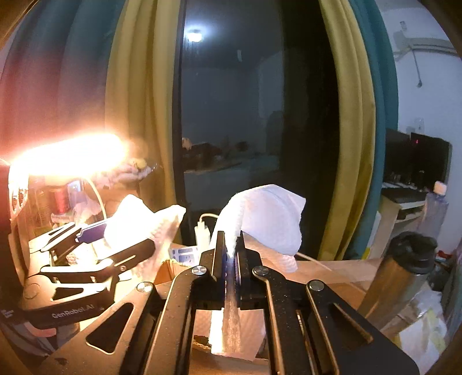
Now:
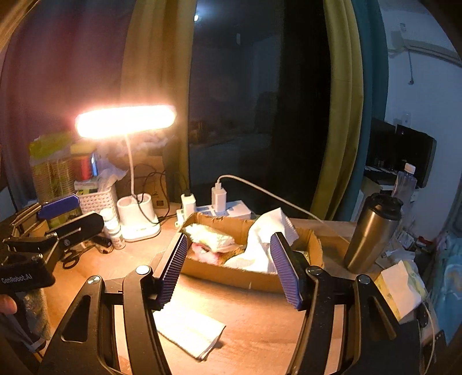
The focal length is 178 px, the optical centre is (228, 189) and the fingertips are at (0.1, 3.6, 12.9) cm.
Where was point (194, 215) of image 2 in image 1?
[166, 262]
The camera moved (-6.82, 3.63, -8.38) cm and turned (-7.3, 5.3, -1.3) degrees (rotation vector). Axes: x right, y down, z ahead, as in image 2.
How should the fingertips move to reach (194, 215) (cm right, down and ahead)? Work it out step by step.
In image 1: (166, 262)
Lens distortion: too large to triangulate
Estimated depth: about 38.1 cm
Right of the camera: about -7.4 cm
Down from the camera: about 5.7 cm
Offset = (right, down, depth) - fingertips = (-7.4, 5.7, 38.1) - (0.1, 3.6, 12.9) = (-7.5, 2.1, 25.2) cm
Would closing now pinch that exact spot? no
